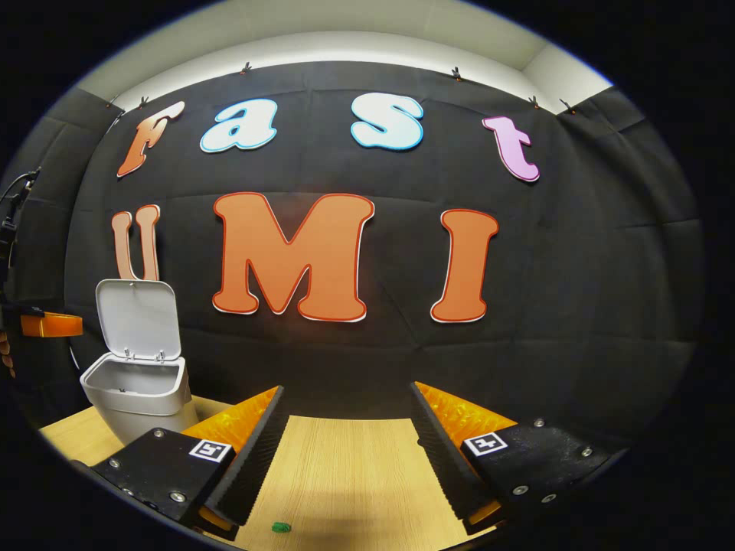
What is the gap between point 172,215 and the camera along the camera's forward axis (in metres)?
0.460

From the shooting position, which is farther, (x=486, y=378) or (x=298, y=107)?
(x=486, y=378)

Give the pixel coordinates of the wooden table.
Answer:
(338,474)

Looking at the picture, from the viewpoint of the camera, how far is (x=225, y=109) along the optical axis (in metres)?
0.457

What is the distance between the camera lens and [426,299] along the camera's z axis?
0.541m

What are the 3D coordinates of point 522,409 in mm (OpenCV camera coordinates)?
(580, 526, 625)

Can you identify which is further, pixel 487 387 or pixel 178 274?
pixel 487 387

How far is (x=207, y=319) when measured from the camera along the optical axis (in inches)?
19.90

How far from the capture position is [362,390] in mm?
572

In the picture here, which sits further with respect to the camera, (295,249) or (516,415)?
(516,415)

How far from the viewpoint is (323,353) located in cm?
54.2

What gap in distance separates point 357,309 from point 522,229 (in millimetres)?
494

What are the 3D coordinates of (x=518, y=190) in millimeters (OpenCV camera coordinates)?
(425, -266, 549)

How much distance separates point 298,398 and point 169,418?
15.09 inches

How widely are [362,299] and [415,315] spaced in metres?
0.129

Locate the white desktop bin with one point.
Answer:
(138, 394)

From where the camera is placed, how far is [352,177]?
50.1cm

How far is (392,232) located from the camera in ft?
1.689

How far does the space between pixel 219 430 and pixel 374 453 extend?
0.575m
